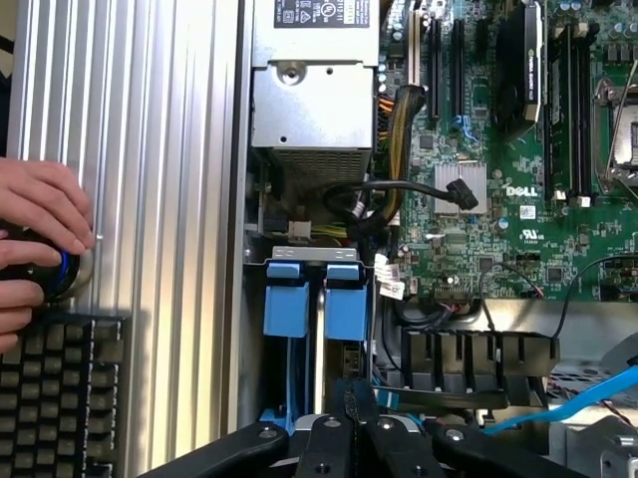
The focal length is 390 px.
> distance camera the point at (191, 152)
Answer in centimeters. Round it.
approx. 38 centimeters
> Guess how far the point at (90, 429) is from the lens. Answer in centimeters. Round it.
approx. 33 centimeters
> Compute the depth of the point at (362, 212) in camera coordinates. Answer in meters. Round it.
approx. 0.35 meters
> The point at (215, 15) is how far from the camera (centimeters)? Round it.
approx. 39 centimeters
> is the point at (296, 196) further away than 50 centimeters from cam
no
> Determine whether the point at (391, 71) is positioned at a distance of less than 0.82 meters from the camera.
yes
